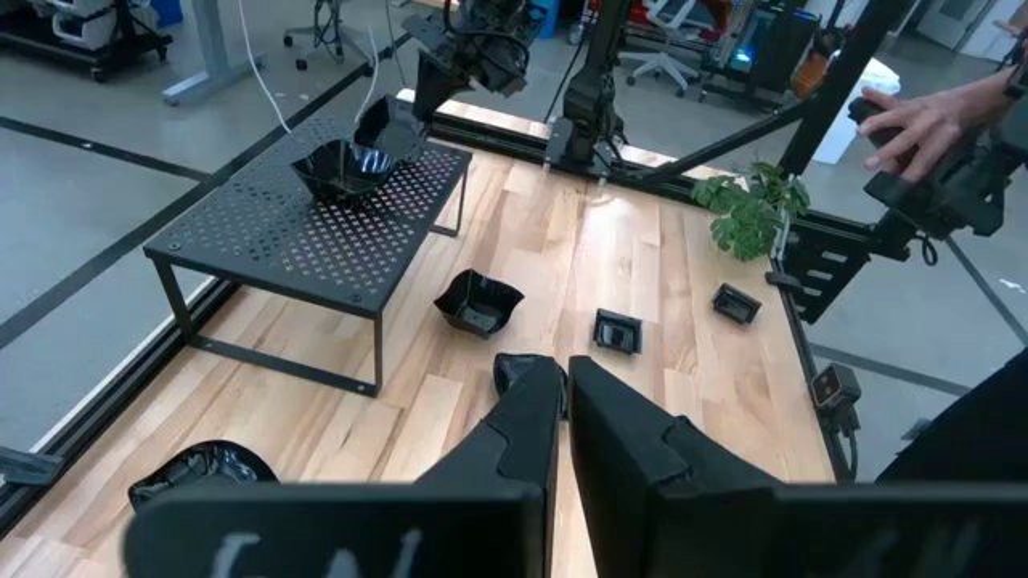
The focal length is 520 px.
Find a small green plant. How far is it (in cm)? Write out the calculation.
Location: (758, 209)
Edges: (710, 229), (804, 185)
Size in the image = √((804 - 710)² + (229 - 185)²) = 104 px
Real size ≈ 17.0 cm
Distance = focal length · real size / size in the image = 520 · 17.0 / 104 = 85.0 cm
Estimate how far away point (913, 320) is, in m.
2.354
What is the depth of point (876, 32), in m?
0.741
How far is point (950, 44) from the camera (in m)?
5.198
